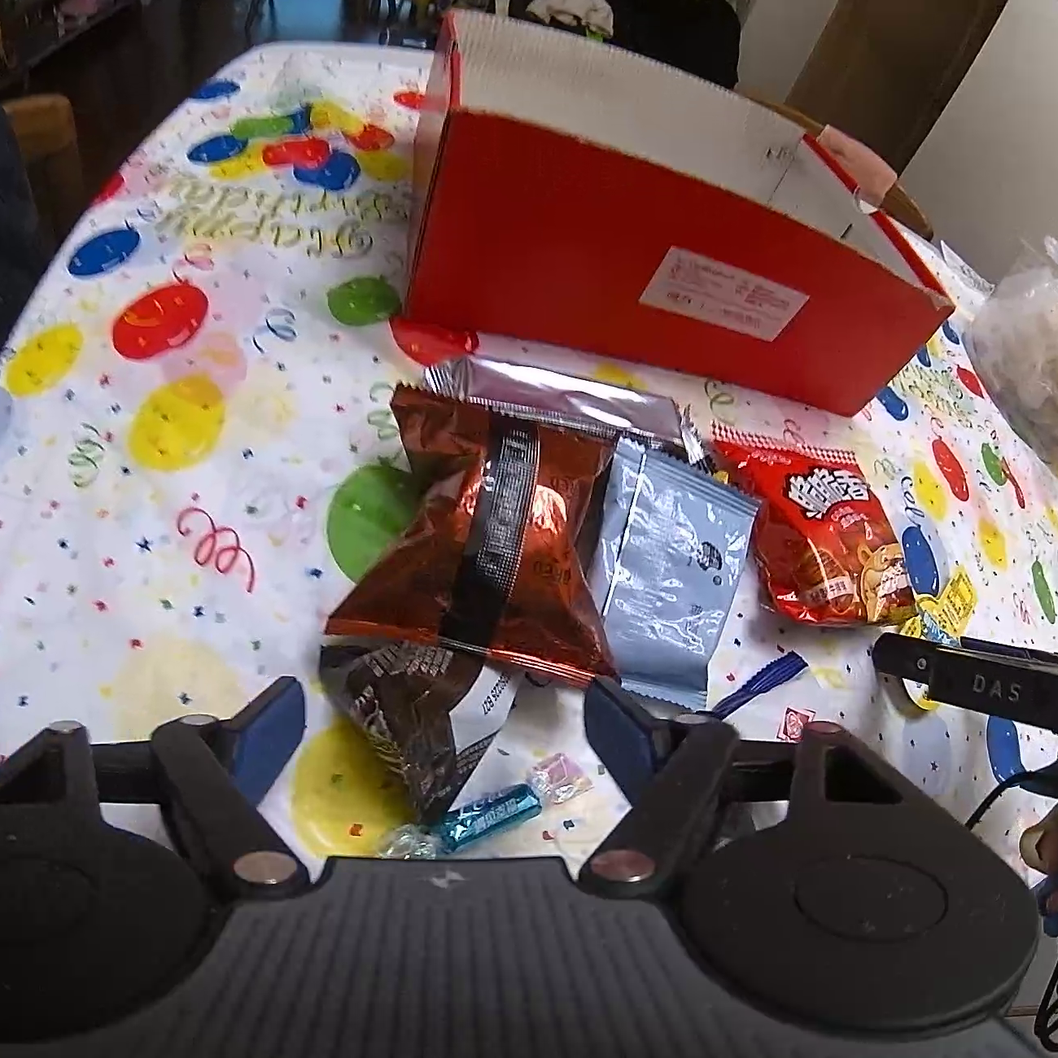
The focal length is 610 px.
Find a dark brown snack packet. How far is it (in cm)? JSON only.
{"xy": [485, 570], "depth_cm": 16.8}
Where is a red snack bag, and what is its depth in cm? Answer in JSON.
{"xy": [828, 553], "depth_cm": 21.5}
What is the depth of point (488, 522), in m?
0.17
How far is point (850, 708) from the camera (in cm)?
21.9
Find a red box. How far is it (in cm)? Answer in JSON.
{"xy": [603, 200], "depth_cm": 20.2}
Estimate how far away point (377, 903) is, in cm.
5.4
